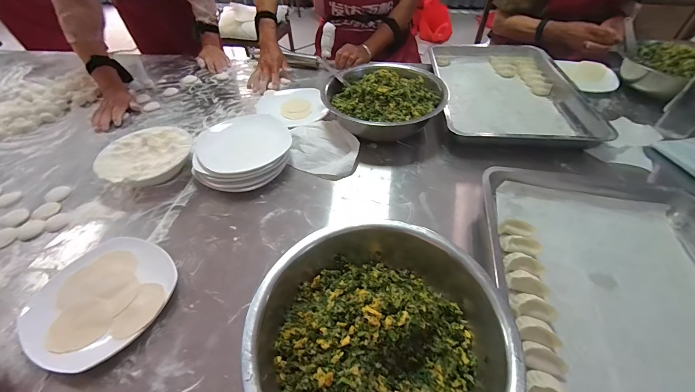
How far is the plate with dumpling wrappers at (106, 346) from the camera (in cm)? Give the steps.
Edge pixels: (30, 360), (166, 251)
True size ≈ 25.2 cm
Apparent size = √((166 − 30)² + (360 − 251)²) = 174 px
Focal length ≈ 300 px
Distance = focal length × true size ÷ apparent size = 300 × 25.2 ÷ 174 = 43.4 cm
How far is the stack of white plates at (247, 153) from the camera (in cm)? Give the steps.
Edge pixels: (192, 153), (289, 153)
True size ≈ 20.0 cm
Apparent size = 289 − 192 = 97 px
Distance = focal length × true size ÷ apparent size = 300 × 20.0 ÷ 97 = 61.9 cm
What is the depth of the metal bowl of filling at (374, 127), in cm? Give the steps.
Edge pixels: (320, 97), (450, 97)
True size ≈ 30.7 cm
Apparent size = 450 − 320 = 130 px
Distance = focal length × true size ÷ apparent size = 300 × 30.7 ÷ 130 = 70.8 cm
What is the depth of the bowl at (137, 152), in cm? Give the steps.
Edge pixels: (92, 167), (192, 147)
True size ≈ 20.9 cm
Apparent size = √((192 − 92)² + (167 − 147)²) = 102 px
Distance = focal length × true size ÷ apparent size = 300 × 20.9 ÷ 102 = 61.5 cm
